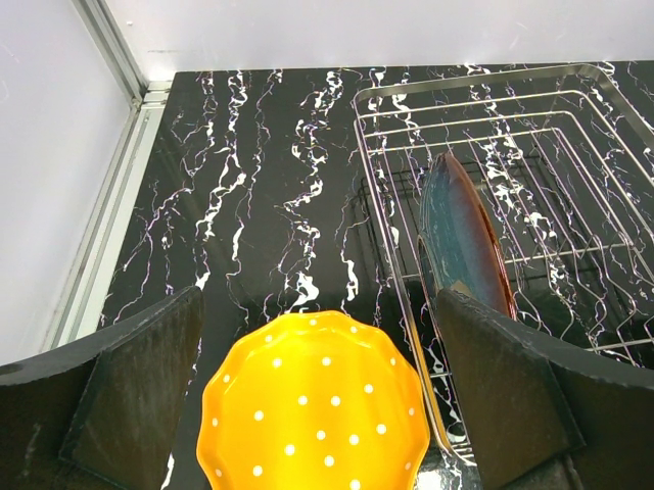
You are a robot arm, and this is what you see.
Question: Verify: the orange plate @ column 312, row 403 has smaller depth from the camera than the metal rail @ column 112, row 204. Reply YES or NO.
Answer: YES

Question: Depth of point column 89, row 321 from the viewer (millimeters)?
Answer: Point column 89, row 321 sits about 456 millimeters away.

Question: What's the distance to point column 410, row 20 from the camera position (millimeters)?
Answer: Maybe 606 millimeters.

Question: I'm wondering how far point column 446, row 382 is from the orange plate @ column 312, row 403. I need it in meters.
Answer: Roughly 0.143 meters.

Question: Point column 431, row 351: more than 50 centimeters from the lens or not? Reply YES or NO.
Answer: NO

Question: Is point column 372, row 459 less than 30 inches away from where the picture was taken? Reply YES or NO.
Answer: YES

